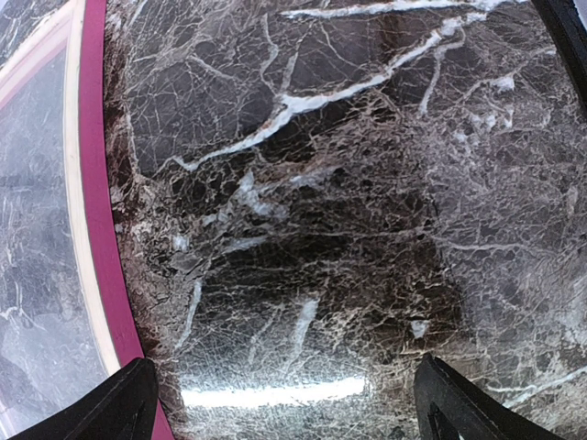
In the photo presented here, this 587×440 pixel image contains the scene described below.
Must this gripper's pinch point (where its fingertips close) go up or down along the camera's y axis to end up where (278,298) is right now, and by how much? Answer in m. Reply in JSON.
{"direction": "up", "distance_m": 0.019}

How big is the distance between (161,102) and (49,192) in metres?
0.11

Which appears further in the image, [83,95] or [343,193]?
[83,95]

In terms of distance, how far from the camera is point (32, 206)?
18.1 centimetres

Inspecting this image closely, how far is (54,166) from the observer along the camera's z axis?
17.0cm

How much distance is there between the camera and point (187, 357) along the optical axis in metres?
0.14

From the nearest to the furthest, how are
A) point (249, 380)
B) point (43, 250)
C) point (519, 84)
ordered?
1. point (519, 84)
2. point (249, 380)
3. point (43, 250)

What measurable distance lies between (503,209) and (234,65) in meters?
0.13

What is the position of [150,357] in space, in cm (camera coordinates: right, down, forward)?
(-7.4, 7.6, 15.2)

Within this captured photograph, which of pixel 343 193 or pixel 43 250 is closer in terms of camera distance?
pixel 343 193

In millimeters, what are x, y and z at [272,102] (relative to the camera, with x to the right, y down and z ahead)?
(-5, -50, 126)

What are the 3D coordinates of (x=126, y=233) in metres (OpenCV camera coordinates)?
(-0.084, 0.007, 0.151)

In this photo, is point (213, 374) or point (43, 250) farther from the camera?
point (43, 250)

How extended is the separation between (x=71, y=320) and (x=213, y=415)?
117mm

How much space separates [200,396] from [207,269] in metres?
0.07

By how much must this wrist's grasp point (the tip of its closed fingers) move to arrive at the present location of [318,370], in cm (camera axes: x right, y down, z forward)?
(1.4, 1.3, 3.2)

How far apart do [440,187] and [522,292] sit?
0.06 meters

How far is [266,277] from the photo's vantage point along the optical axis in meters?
0.13

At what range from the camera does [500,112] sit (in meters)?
0.10

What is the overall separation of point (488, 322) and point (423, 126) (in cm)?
8.2

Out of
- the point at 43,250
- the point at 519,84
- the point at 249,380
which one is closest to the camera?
the point at 519,84

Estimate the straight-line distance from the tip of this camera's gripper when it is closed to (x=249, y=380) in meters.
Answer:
0.05

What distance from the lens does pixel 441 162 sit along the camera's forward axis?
10.8 centimetres

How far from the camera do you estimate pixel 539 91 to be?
9.3 centimetres

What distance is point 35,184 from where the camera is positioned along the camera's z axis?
179 millimetres

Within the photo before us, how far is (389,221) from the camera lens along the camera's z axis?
0.377ft

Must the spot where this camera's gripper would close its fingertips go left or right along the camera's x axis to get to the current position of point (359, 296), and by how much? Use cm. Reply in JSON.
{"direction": "right", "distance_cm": 2.9}
